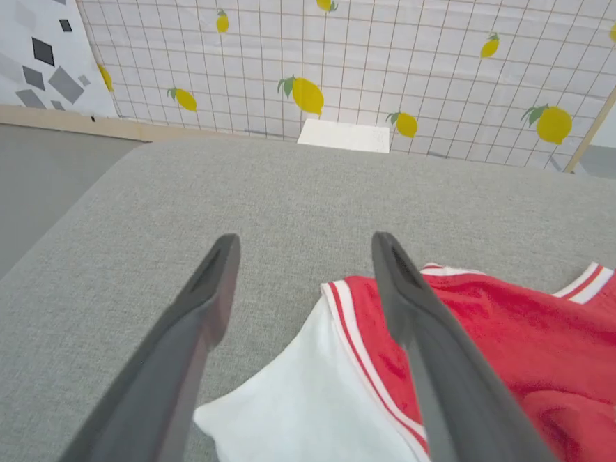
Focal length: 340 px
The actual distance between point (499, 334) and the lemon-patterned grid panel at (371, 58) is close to 0.723 m.
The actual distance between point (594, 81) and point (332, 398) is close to 0.912 m.
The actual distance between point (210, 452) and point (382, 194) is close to 0.246 m.
